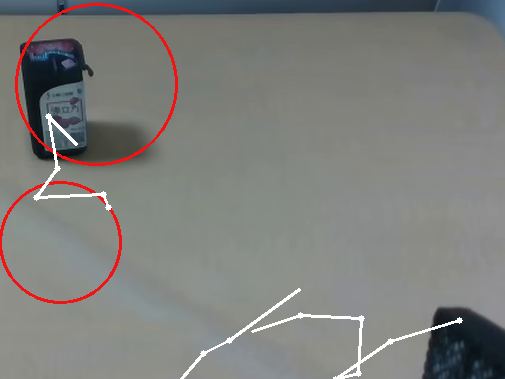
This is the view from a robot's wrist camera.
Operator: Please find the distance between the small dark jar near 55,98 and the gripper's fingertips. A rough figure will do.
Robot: 0.40 metres
